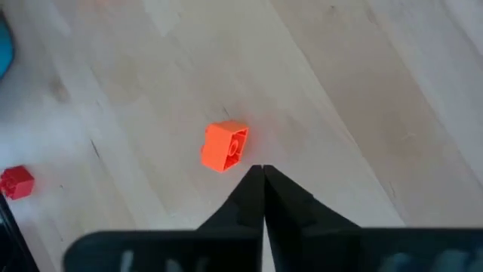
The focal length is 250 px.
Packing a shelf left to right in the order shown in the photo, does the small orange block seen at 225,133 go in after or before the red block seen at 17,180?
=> after
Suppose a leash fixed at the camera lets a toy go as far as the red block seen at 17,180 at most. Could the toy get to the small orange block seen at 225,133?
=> yes
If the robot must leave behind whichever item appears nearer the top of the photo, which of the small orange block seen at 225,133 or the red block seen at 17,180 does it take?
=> the red block
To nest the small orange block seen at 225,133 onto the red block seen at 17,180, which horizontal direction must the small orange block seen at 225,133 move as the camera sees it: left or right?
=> left
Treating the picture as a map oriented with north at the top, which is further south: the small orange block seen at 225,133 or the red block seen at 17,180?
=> the red block
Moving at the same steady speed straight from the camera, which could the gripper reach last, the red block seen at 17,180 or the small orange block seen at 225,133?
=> the red block
